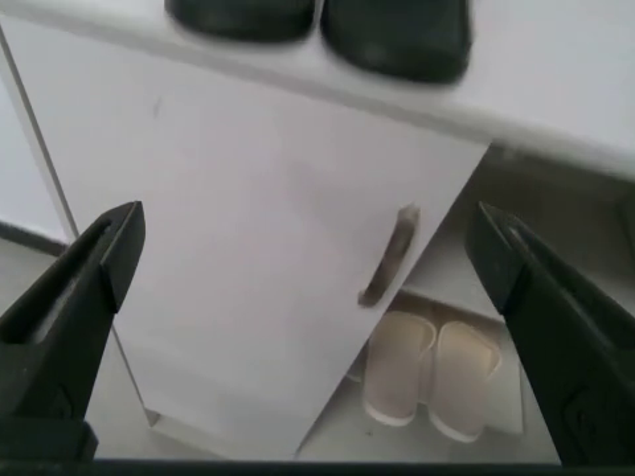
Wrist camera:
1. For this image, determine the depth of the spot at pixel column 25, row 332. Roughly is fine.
3 in
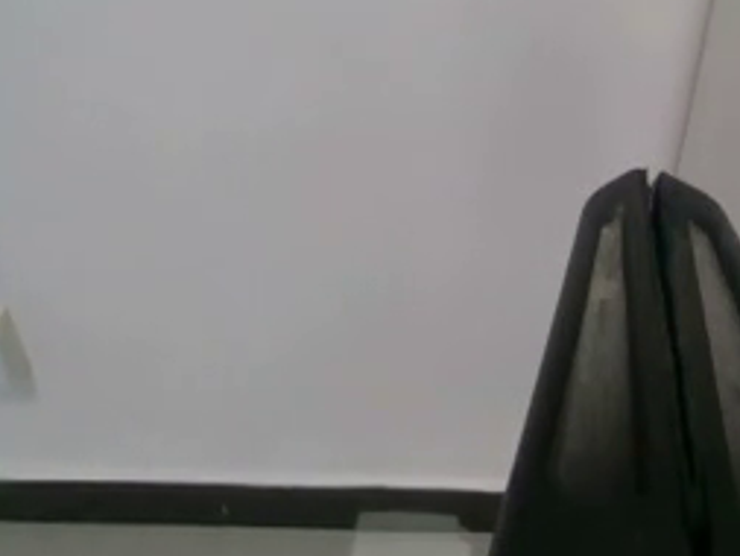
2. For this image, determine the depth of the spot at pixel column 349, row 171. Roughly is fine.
26 in
